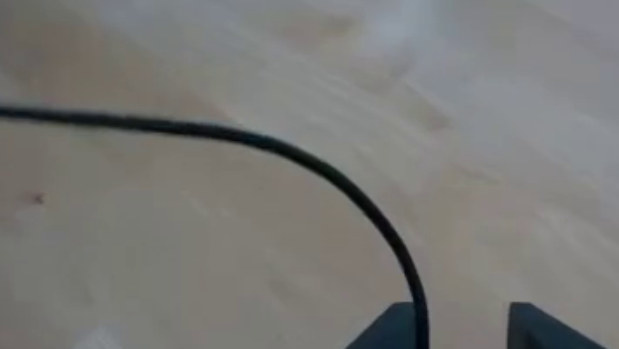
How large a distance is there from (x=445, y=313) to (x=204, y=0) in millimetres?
190

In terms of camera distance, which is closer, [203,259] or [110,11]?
[203,259]

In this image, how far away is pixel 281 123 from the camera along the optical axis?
0.235 metres

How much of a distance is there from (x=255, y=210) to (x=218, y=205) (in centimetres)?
1.4

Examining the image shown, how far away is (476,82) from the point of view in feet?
0.758

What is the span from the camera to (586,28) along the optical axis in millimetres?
239

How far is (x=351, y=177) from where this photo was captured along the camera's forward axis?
0.701ft

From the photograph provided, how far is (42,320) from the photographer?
0.662ft

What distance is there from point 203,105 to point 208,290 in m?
0.084

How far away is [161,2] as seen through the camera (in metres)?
0.290

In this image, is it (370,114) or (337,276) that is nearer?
(337,276)

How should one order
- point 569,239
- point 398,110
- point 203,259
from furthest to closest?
1. point 398,110
2. point 203,259
3. point 569,239

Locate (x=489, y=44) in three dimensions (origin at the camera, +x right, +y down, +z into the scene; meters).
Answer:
(0.078, -0.057, 0.243)

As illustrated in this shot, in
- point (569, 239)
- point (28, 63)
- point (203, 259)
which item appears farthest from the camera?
point (28, 63)

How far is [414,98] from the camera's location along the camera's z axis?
0.759 ft

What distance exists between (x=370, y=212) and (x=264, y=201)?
3.9 centimetres

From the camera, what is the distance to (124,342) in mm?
191

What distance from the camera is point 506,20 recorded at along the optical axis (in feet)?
0.819

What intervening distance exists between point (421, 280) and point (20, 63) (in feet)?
0.669

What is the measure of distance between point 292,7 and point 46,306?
0.529 ft

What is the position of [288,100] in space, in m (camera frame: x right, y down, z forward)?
(-0.007, -0.030, 0.241)

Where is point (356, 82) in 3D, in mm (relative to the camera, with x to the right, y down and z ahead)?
(20, -38, 241)
